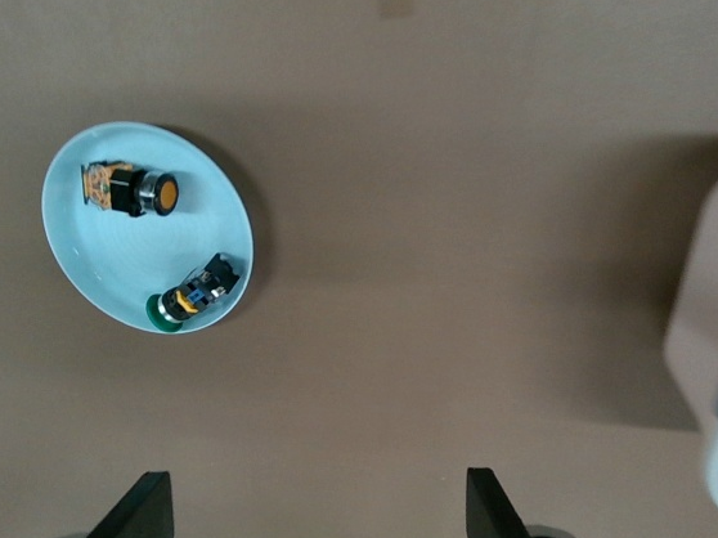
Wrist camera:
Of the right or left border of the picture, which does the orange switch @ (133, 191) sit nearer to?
left
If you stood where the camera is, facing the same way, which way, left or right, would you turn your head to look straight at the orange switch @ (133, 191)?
left
